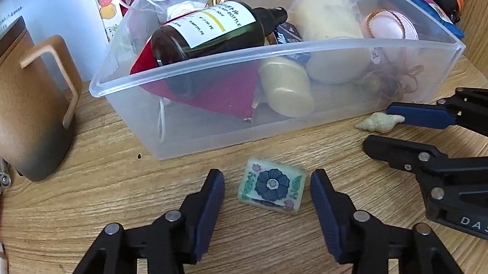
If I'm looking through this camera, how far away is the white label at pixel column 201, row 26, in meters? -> around 0.09 m
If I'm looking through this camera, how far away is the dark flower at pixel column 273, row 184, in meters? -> around 0.11 m
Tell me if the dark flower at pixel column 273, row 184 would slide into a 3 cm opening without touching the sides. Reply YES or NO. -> YES
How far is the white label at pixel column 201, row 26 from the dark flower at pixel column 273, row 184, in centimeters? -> around 9 cm
